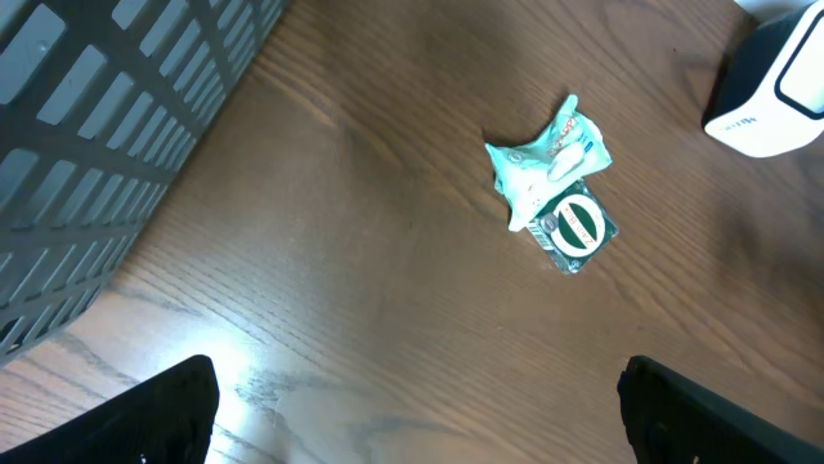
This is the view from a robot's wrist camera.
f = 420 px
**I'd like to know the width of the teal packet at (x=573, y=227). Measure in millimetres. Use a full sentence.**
The real width of the teal packet at (x=573, y=227) is roughly 67 millimetres.

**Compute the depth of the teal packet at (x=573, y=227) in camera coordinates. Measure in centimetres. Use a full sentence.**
Seen from the camera, the teal packet at (x=573, y=227) lies at a depth of 37.5 centimetres.

